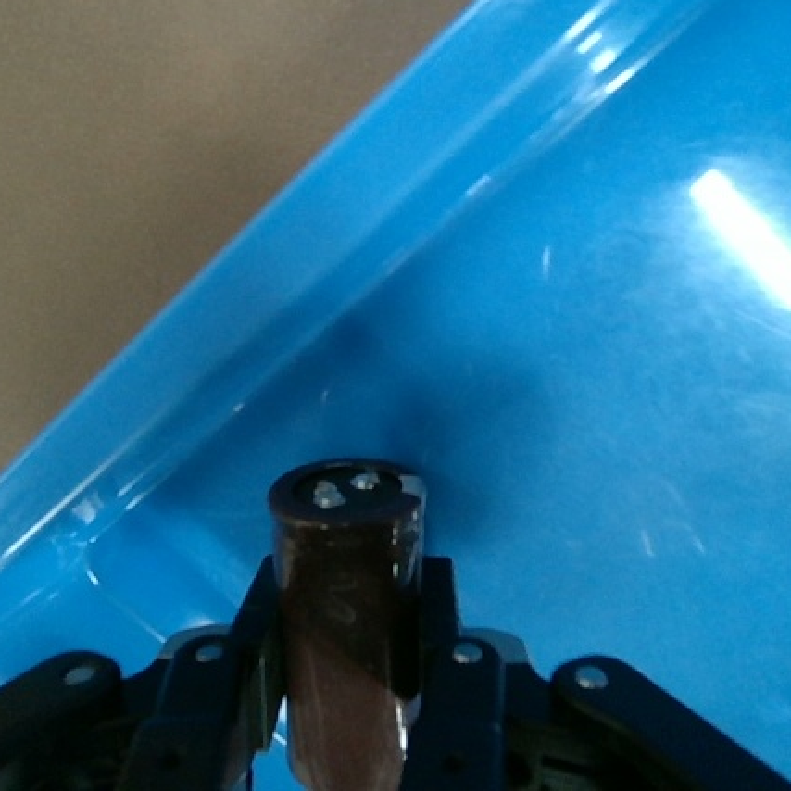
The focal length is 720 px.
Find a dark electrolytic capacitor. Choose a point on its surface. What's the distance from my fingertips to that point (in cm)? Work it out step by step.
Where the fingertips would meet: at (355, 625), depth: about 16.4 cm
Dark electrolytic capacitor: at (345, 597), depth: about 12.8 cm
Forward = object depth - fingertip depth = 12.8 - 16.4 = -3.6 cm
Right of the fingertips: about 0.1 cm
Down from the fingertips: about -1.9 cm
Straight-line distance = sqrt(forward^2 + right^2 + down^2) = sqrt((-3.6)^2 + 0.1^2 + (-1.9)^2) = 4.1 cm
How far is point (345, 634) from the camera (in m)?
0.130
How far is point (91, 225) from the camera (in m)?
0.146
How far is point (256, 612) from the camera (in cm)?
13.5
